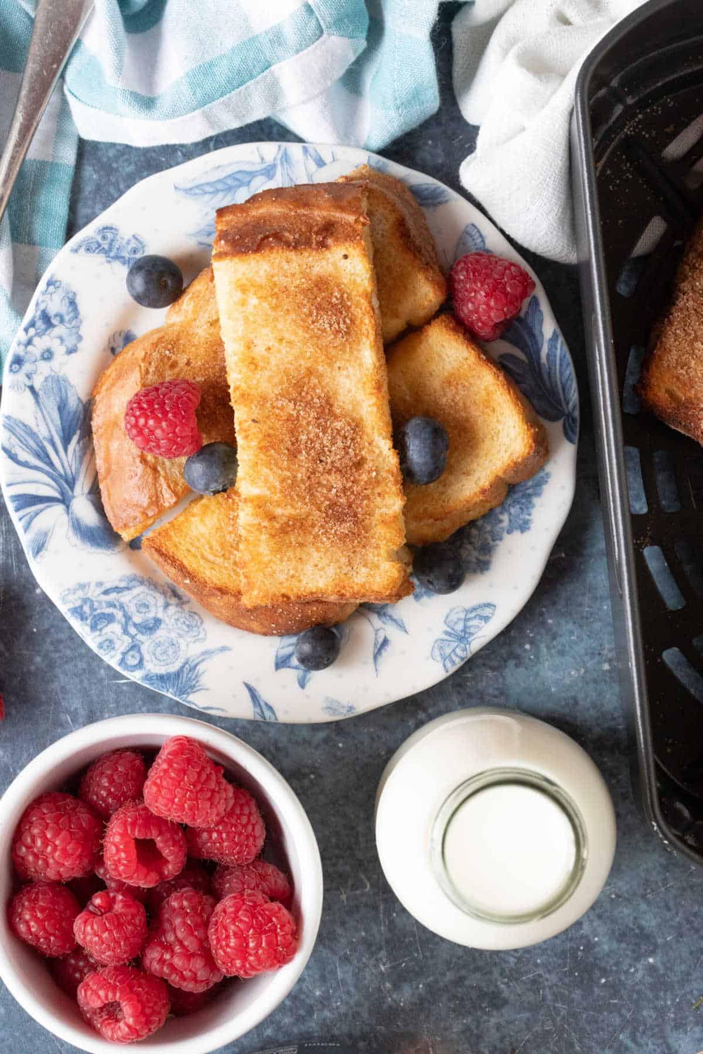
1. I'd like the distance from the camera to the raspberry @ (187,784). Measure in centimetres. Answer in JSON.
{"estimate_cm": 40.2}
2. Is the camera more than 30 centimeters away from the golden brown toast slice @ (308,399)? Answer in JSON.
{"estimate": true}
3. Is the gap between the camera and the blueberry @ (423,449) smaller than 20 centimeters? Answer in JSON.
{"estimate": false}
